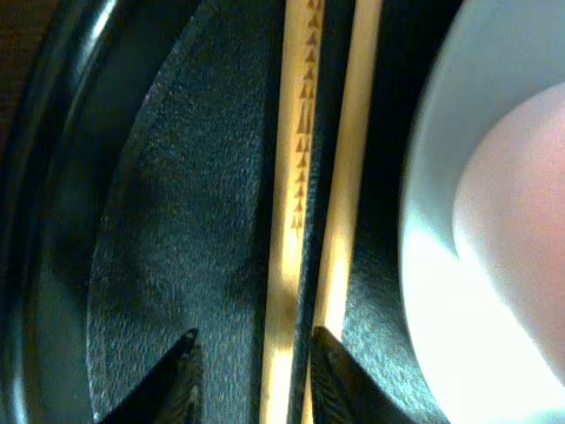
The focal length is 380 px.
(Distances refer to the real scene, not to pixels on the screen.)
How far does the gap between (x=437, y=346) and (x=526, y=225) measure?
0.133 ft

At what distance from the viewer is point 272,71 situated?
0.091 meters

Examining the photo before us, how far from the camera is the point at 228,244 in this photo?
10.2 centimetres

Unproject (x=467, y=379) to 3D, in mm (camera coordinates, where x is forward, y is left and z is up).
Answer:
(106, -50, -46)

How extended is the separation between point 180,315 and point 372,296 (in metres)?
0.055

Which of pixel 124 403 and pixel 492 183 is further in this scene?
pixel 492 183

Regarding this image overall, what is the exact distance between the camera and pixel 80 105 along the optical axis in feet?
0.244

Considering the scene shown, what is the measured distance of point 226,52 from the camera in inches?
3.50

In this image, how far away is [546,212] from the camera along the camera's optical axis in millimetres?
70

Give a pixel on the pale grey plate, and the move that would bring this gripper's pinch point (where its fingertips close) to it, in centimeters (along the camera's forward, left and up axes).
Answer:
(436, 293), offset (0.4, -4.6, 1.3)

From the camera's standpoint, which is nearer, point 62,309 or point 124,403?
point 124,403

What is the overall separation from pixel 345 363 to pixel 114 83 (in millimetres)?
75

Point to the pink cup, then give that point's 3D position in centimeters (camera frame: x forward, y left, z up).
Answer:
(553,236), at (6.7, -4.6, -0.4)

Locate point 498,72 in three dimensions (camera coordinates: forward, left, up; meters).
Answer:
(0.090, -0.050, 0.032)

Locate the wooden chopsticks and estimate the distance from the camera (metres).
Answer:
(287, 177), 0.094 metres

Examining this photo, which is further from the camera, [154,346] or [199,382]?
[154,346]

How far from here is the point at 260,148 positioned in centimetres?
9.6

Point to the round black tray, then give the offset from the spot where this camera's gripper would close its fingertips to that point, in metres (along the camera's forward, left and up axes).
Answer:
(59,177), offset (-0.015, 0.042, 0.041)

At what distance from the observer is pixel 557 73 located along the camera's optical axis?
9.4cm

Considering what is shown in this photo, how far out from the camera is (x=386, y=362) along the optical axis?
4.63 inches

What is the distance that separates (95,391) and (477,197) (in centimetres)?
11.7
